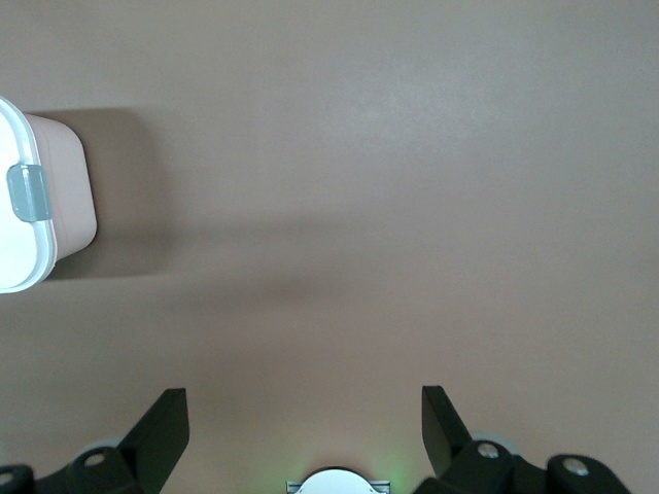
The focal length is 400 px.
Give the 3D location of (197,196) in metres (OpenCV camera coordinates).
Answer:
(-0.205, -0.080, 0.604)

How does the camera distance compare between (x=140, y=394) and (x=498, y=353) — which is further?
(x=140, y=394)

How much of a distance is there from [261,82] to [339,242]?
0.257 metres

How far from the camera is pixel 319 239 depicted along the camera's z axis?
2.009 ft

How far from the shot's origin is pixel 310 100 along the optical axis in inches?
22.31

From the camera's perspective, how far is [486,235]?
60.1 cm

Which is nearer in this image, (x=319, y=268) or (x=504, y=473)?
(x=504, y=473)

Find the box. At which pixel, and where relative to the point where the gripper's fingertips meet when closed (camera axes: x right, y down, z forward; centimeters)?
(67, 185), offset (-34.3, -14.4, 36.5)

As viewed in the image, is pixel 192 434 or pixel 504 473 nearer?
pixel 504 473

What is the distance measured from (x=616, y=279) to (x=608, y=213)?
4.18 inches

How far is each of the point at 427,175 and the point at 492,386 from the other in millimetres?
367

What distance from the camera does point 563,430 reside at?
672 mm

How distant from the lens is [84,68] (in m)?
0.567

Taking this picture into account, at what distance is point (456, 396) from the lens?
665 mm

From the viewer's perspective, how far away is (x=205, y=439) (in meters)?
0.703

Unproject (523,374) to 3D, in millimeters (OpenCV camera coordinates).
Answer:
(315, 207, 651)

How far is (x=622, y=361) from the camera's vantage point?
63.9cm

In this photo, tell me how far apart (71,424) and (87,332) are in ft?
0.612
